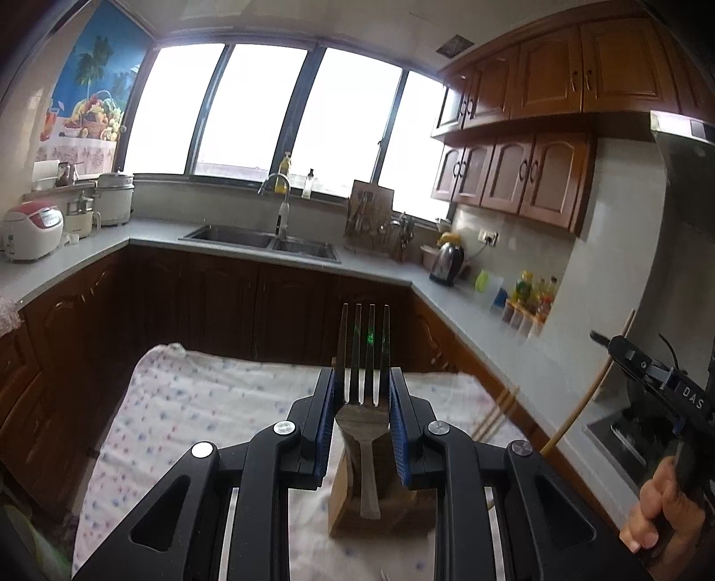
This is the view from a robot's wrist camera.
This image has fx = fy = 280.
Compare the depth of the metal fork at pixel (x=363, y=421) and the table at pixel (x=215, y=402). Which is farther?
=> table
Report the depth value at the steel sink at pixel (x=262, y=239). Use metres.
=> 1.459
Camera-to-grey countertop at pixel (x=452, y=304) range in metres?
=> 1.150
What's the camera's distance to the point at (x=151, y=202) in metres?
=> 1.370
please estimate depth for the point at (x=492, y=415)
Use metres.
=> 0.560
I'd like the distance from the camera to the point at (x=308, y=384). Use metres.
=> 0.522
